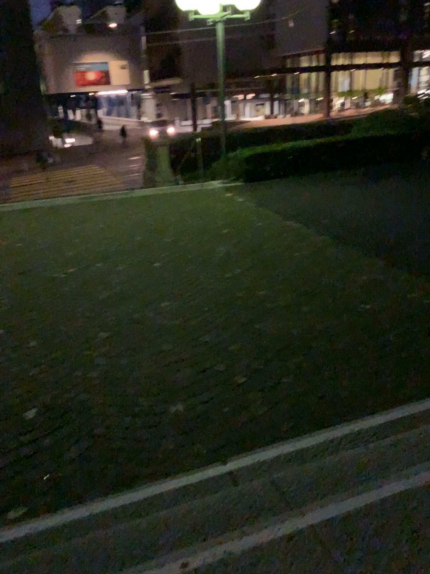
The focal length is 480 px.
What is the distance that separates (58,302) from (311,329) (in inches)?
95.3

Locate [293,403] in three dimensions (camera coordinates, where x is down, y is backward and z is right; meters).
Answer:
(0.74, -2.89, 0.48)

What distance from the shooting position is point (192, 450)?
254 centimetres

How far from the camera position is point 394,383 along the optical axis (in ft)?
9.88

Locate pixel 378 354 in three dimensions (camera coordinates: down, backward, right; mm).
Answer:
(516, -3355, 1155)

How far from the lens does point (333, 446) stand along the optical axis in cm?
231

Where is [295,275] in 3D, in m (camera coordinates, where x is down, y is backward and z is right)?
(-0.05, -4.94, 0.84)

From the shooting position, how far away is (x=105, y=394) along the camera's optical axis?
3.10 meters

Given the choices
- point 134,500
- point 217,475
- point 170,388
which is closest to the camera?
point 134,500

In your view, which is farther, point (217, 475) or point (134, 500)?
point (217, 475)

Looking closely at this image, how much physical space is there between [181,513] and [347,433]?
91 centimetres

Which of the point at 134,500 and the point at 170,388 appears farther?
the point at 170,388

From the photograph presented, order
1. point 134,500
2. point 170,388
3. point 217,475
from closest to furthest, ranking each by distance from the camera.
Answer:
point 134,500 < point 217,475 < point 170,388

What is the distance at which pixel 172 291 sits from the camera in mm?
4758

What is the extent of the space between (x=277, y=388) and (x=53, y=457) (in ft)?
4.57

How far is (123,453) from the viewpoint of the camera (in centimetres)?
256

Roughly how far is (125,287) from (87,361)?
151 centimetres

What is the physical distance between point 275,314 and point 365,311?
0.75 meters

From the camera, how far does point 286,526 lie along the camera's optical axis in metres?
1.60

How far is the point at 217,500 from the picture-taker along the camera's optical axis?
1.85 meters

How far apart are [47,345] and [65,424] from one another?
109cm

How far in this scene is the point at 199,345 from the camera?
3.68 m

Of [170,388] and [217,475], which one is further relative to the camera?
[170,388]
